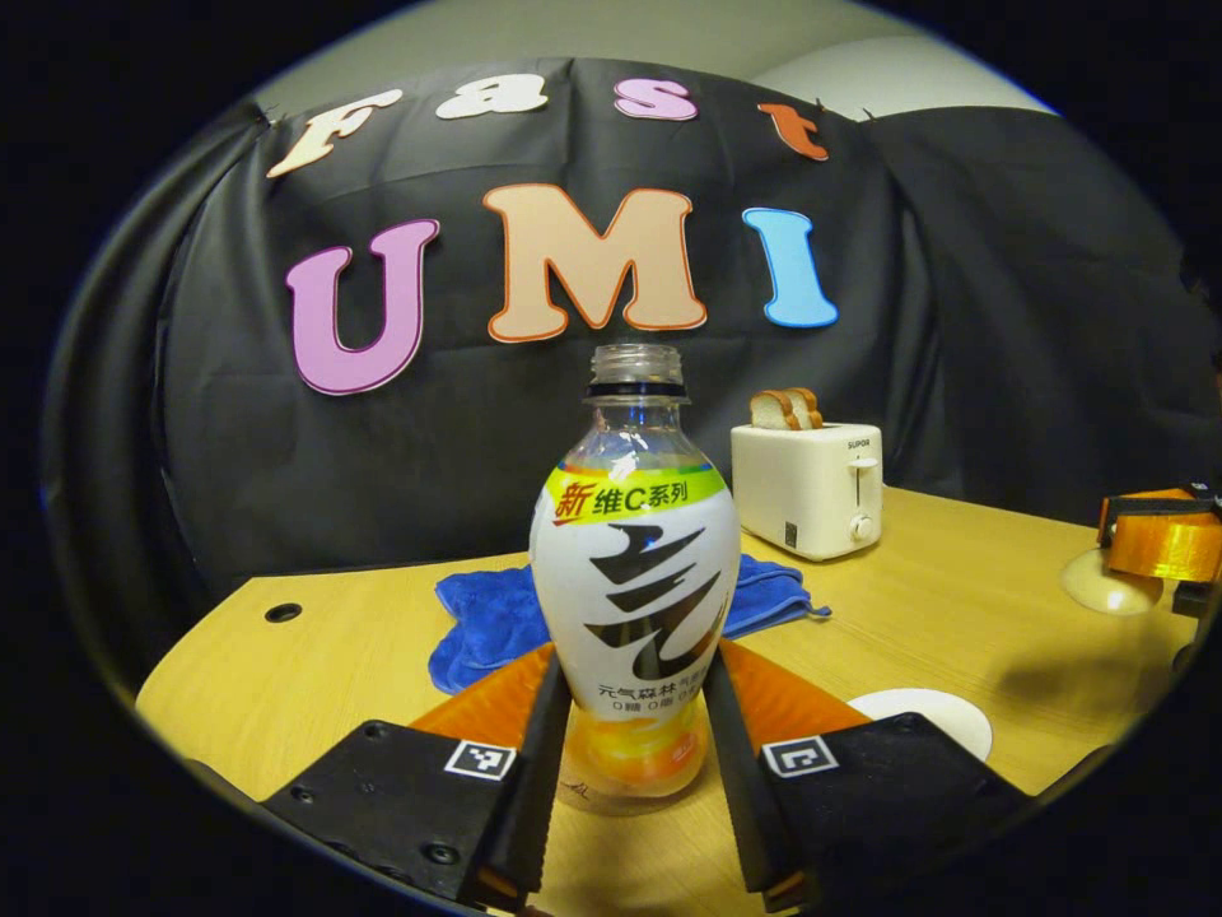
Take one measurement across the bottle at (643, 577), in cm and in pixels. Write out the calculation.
True span ≈ 4.9 cm
Edges: (533, 577), (737, 577)
Span in pixels = 737 - 533 = 204 px
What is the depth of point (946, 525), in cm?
44.3
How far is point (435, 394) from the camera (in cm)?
50.1
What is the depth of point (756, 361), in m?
0.682
